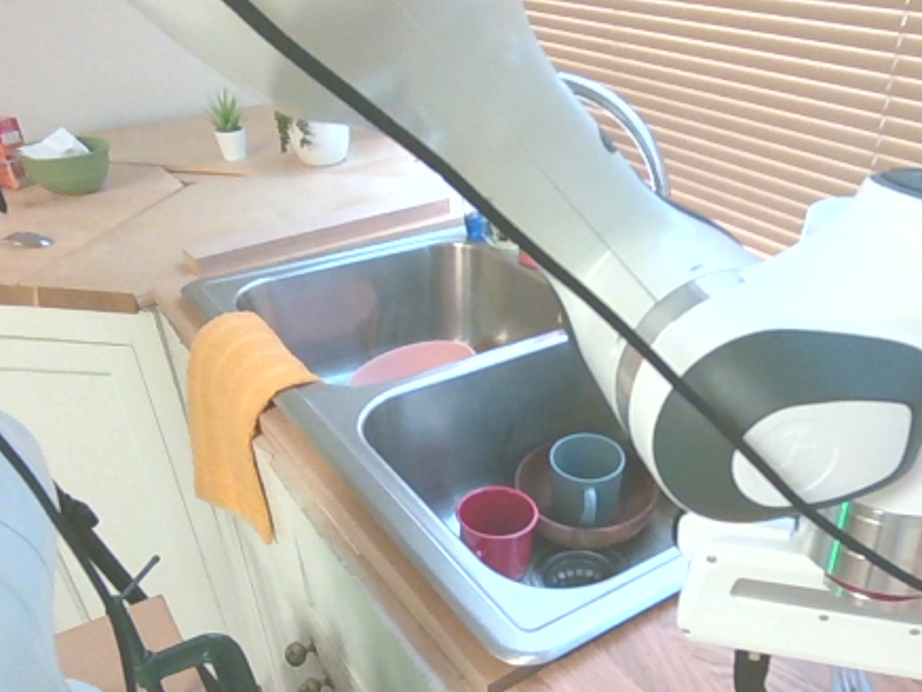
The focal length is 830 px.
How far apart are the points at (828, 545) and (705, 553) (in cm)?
6.7
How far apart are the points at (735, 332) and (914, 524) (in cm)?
13.1
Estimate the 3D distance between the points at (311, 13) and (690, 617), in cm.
35.0
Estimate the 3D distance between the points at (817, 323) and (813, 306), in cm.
0.7
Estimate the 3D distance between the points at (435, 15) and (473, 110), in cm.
9.5
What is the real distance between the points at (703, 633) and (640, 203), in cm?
23.4
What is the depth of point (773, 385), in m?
0.293
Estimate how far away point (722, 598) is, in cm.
44.8
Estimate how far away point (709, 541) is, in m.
0.431
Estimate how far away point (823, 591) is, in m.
0.428
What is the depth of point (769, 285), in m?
0.312
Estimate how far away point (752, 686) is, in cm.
48.6
